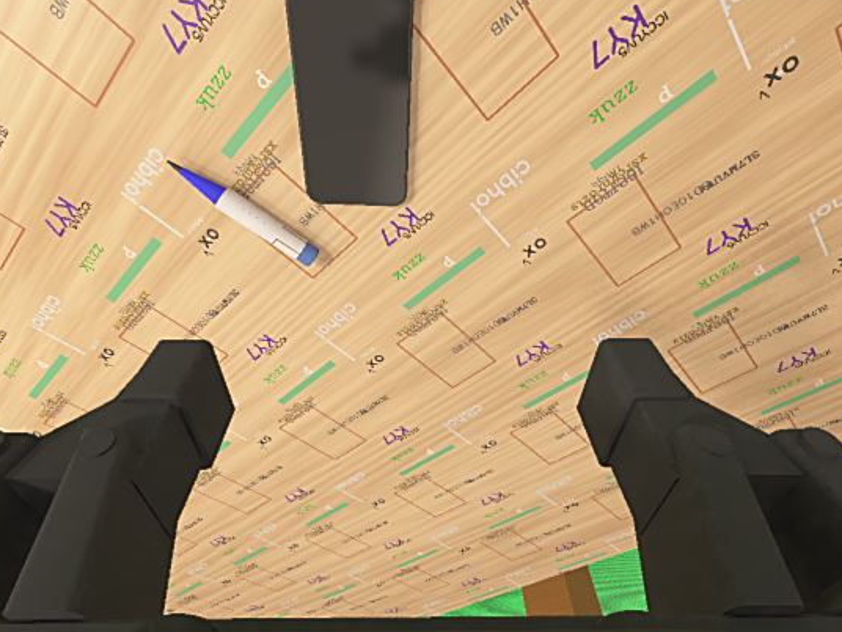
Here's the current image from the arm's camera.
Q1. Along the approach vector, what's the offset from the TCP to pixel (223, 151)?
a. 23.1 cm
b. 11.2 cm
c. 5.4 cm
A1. a. 23.1 cm

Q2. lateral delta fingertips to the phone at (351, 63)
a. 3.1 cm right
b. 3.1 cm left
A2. b. 3.1 cm left

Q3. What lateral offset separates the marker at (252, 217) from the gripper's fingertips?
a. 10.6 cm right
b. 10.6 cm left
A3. b. 10.6 cm left

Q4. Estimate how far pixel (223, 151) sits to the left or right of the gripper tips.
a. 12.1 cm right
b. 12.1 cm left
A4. b. 12.1 cm left

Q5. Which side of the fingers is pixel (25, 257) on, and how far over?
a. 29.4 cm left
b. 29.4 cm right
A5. a. 29.4 cm left

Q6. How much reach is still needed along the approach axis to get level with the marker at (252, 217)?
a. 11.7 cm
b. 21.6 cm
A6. b. 21.6 cm

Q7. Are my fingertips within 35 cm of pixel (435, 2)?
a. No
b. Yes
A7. b. Yes

